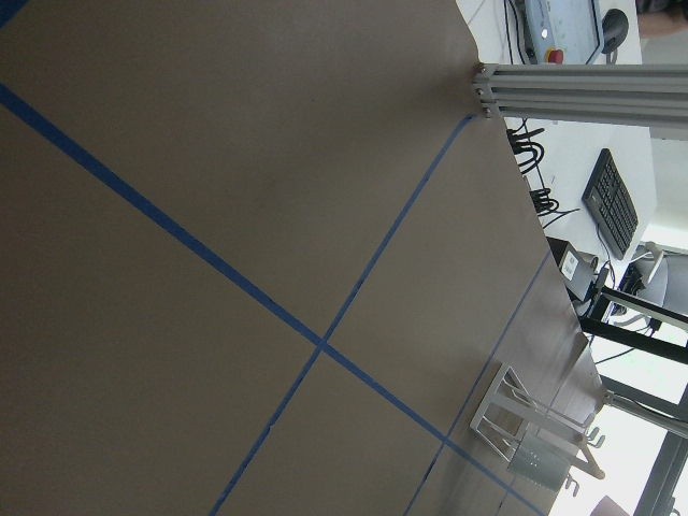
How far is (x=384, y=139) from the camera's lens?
1.791ft

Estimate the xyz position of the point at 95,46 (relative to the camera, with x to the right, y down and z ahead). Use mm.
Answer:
(-166, -142, 331)

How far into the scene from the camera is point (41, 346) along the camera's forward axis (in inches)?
14.00

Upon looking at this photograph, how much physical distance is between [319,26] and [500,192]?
40.9 centimetres

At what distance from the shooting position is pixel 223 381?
0.477 m

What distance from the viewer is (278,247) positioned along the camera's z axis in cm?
48.2

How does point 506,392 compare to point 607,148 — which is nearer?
point 506,392

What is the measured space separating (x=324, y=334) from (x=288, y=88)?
0.263 metres

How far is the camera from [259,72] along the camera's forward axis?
16.55 inches

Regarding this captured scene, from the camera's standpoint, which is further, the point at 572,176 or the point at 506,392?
the point at 572,176

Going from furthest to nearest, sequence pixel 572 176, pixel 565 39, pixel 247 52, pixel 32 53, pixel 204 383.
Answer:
pixel 572 176 → pixel 565 39 → pixel 204 383 → pixel 247 52 → pixel 32 53

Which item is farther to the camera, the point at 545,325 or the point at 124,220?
the point at 545,325

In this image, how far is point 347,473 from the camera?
0.660 meters

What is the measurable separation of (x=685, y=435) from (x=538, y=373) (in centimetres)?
60.1

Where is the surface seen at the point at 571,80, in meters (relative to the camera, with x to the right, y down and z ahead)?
(0.246, -0.196, 0.541)

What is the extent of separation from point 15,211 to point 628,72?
55.7cm

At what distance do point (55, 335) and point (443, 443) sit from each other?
2.133 feet

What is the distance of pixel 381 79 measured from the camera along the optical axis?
20.42 inches

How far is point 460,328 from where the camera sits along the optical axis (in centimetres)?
77.2

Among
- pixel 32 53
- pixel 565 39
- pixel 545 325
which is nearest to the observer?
pixel 32 53

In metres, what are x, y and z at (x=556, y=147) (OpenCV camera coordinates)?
(0.451, -0.241, 1.066)

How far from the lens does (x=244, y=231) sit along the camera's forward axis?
45.0cm

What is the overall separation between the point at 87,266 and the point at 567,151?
3.401ft
